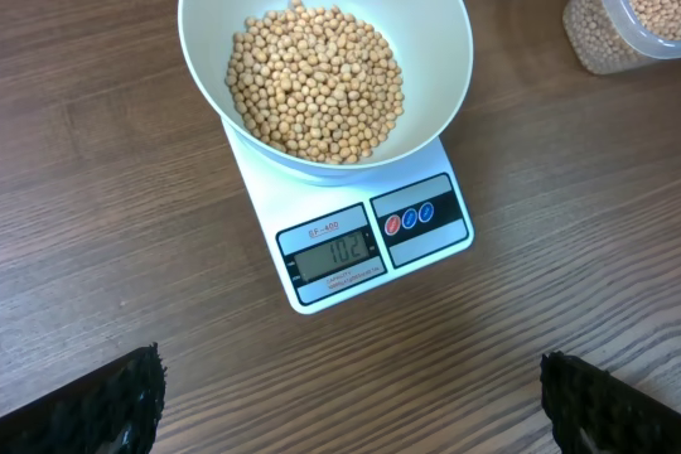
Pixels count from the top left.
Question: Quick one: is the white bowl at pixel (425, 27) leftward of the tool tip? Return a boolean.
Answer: False

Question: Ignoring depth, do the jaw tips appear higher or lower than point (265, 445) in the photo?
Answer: The jaw tips are higher in the photo.

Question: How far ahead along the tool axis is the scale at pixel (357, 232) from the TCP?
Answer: 0.197 metres forward.

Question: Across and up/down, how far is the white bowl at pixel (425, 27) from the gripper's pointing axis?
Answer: It's 0.042 metres right and 0.073 metres up in the gripper's frame.

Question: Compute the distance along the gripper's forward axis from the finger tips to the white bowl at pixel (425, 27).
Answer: Still 0.238 metres.

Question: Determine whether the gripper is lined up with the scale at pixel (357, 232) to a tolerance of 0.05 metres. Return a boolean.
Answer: False

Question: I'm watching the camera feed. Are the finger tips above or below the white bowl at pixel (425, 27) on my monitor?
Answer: The finger tips appear below the white bowl at pixel (425, 27) in the photo.

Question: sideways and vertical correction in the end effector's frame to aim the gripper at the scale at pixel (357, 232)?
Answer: In the end effector's frame, pointing the fingers straight at the scale at pixel (357, 232) calls for a shift of 0.004 metres left and 0.063 metres down.

